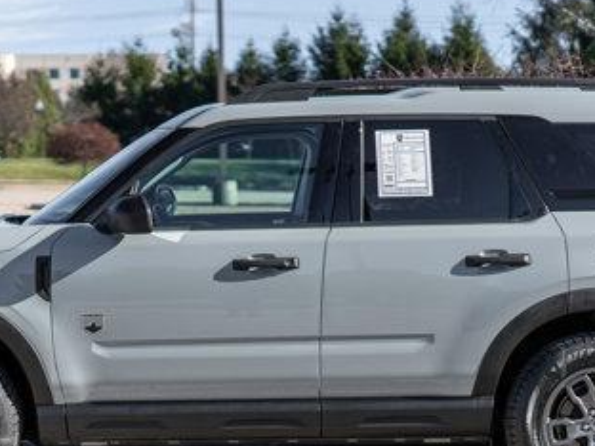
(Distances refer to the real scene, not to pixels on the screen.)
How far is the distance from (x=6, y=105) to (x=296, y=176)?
75193mm

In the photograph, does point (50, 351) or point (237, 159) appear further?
point (237, 159)

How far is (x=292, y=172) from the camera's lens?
620 centimetres

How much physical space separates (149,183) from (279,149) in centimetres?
66

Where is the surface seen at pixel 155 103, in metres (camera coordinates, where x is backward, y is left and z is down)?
(-62.62, 6.68, -5.60)

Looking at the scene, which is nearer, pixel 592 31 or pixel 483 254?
pixel 483 254

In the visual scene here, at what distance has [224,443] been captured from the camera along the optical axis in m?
5.95

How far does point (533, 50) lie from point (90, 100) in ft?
96.2

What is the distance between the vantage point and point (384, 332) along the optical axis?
582 centimetres

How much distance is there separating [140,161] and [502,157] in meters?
1.63

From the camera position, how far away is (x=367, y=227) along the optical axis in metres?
5.89

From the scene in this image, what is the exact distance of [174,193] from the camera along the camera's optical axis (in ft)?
20.2

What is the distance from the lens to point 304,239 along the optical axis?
5.85 meters

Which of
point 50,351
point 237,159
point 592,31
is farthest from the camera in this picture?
point 592,31

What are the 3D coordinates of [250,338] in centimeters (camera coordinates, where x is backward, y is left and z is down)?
(-579, 20, 50)

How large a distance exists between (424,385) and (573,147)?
4.18 ft

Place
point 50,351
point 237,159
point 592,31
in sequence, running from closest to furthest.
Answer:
point 50,351 < point 237,159 < point 592,31

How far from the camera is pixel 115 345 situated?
578cm

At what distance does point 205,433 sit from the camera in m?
5.84

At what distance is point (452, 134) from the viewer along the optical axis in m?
6.05

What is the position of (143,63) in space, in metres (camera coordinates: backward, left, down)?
(-65.69, 7.57, -7.85)

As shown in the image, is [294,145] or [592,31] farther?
[592,31]

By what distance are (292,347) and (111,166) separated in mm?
1212
